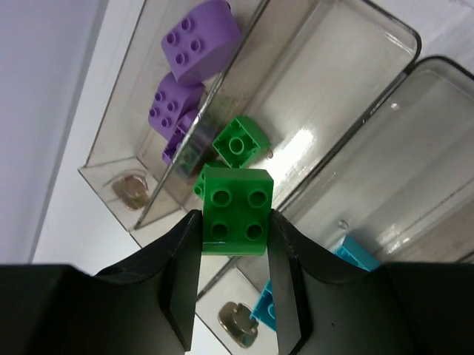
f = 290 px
Question: To slide the small teal plastic four-stud brick located at (349, 251) toward the centre of the photo, which side of it should you push on, left or right?
A: right
B: left
Answer: A: right

Question: Scanning the image left to right, which of the small teal plastic four-stud brick located at (349, 251) or the plain green brick located at (198, 188) would the arm reach last?
A: the plain green brick
B: the small teal plastic four-stud brick
Answer: B: the small teal plastic four-stud brick

Question: In a coordinate system for this image where y increases upward, would the small teal plastic four-stud brick located at (349, 251) get a lower y value than the plain green brick located at (198, 188)?
A: yes
B: no
Answer: A: yes

